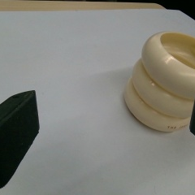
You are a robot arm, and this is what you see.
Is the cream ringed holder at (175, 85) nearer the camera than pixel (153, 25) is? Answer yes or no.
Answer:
Yes
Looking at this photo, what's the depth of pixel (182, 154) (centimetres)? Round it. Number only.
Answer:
22
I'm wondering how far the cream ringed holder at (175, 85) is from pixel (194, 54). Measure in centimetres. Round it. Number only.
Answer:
9
